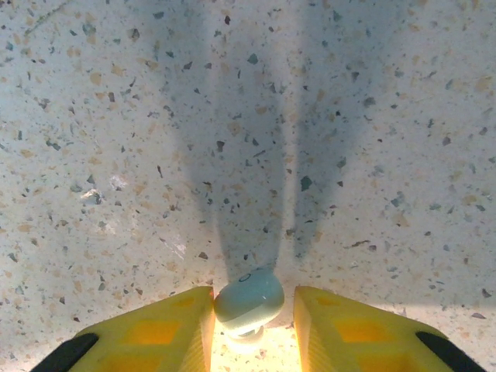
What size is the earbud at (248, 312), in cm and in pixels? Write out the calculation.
True size ≈ 2.0 cm
Opposite edges: (223, 325), (283, 295)
Size in the image = sqrt((283 - 223)^2 + (325 - 295)^2) = 67 px
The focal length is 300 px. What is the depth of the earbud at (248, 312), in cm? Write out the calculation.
Depth = focal length * true size / size in the image = 300 * 2.0 / 67 = 9.0 cm
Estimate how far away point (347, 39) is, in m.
0.083
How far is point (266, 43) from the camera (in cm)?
8.5
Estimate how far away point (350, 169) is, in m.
0.089
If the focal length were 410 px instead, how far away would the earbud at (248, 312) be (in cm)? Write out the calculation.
Depth = focal length * true size / size in the image = 410 * 2.0 / 67 = 12.2 cm
